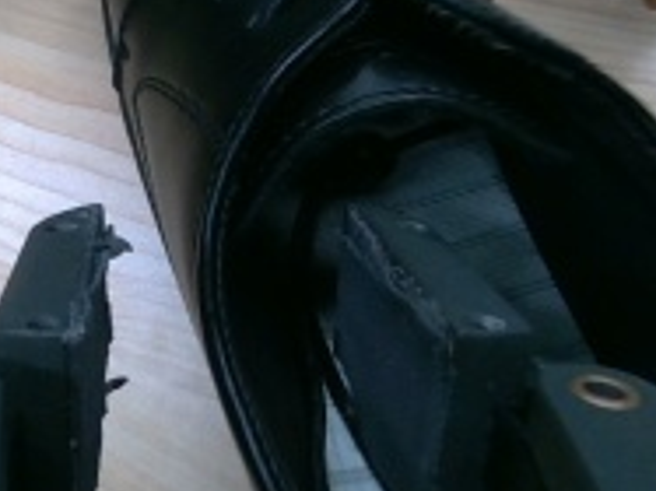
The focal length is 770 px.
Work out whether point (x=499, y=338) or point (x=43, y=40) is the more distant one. point (x=43, y=40)
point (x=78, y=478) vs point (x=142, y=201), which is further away point (x=142, y=201)
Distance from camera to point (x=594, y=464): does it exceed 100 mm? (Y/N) N
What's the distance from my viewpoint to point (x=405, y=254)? 90 mm
